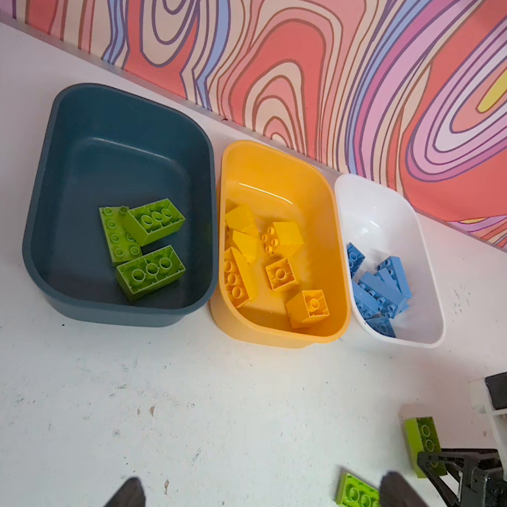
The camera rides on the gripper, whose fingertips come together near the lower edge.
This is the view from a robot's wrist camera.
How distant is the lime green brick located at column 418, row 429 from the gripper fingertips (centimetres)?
41.6 centimetres
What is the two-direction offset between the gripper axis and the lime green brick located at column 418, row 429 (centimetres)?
right by 20.5 centimetres, down by 24.9 centimetres
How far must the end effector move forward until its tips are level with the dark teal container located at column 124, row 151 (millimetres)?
405 millimetres
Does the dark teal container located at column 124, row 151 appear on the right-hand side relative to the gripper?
nope
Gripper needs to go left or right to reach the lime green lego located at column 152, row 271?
left
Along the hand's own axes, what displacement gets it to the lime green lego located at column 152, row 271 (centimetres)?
left by 10.9 centimetres, down by 5.8 centimetres, forward by 28.9 centimetres
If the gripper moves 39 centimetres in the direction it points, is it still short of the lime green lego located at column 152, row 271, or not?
nope
